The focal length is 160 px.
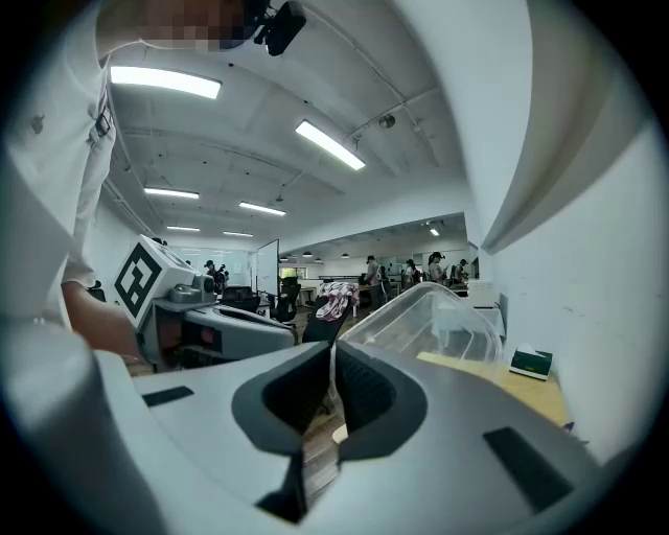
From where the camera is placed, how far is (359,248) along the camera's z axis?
5.354 m

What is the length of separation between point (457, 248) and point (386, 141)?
13.371 feet

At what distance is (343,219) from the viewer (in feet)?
13.144

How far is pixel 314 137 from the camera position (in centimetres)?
161.4

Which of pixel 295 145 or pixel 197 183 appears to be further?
pixel 197 183

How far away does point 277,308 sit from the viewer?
245.8cm

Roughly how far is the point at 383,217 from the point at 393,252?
6.851ft

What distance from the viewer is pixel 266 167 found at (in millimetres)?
2987

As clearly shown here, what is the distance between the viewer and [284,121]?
1756 mm

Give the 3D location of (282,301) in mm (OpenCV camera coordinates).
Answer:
(-881, 637, 2651)

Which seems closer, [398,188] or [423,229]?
[398,188]

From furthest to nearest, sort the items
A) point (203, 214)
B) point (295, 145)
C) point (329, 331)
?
1. point (203, 214)
2. point (295, 145)
3. point (329, 331)

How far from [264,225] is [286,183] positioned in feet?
8.119

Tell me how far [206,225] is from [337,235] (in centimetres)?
482.1

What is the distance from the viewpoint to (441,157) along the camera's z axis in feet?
6.882

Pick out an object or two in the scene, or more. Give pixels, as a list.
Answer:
- lid (444, 320)

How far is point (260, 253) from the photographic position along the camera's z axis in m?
2.916

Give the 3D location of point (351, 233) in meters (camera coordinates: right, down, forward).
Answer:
(0.453, -0.775, 3.813)
